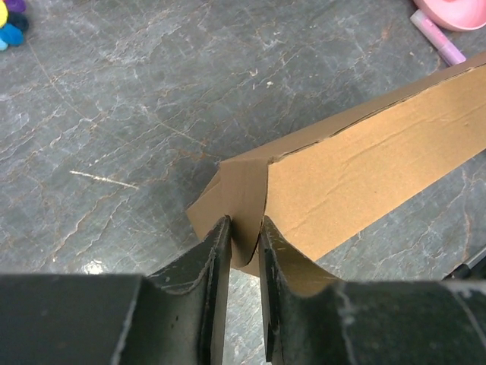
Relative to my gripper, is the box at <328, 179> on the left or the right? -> right
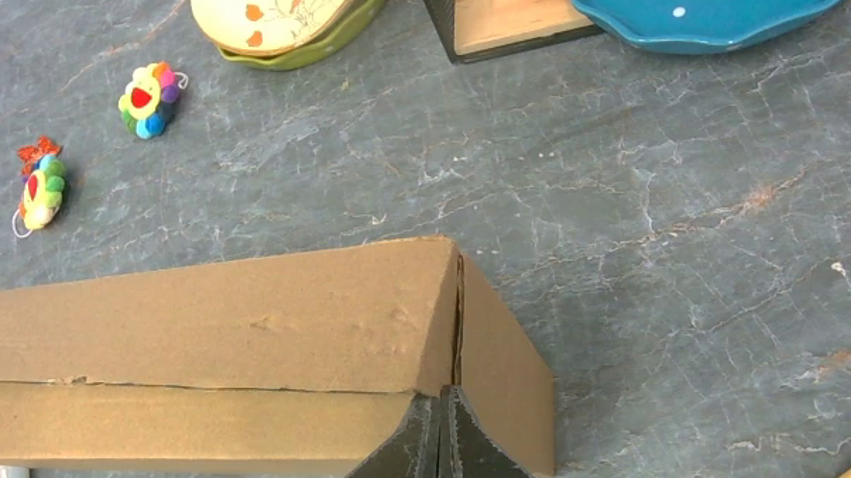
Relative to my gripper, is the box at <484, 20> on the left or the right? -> right
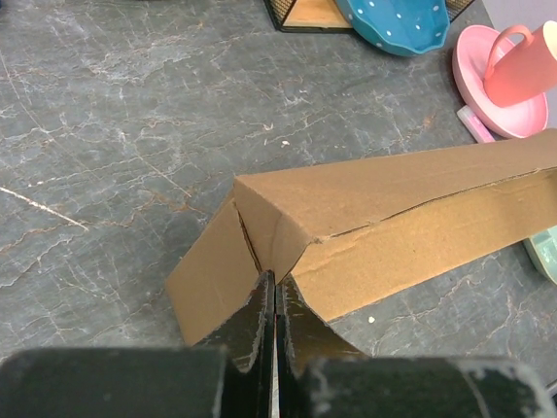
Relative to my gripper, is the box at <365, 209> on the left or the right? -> right
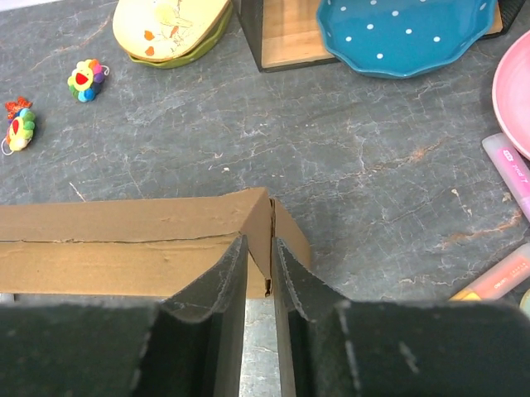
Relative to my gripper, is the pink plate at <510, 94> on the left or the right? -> right
